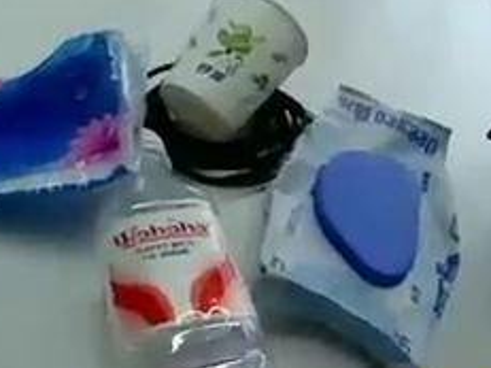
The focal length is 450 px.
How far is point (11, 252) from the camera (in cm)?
21.0
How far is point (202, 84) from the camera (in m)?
0.24
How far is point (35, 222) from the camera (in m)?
0.23
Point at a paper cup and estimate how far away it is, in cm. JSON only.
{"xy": [249, 41], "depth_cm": 25.0}
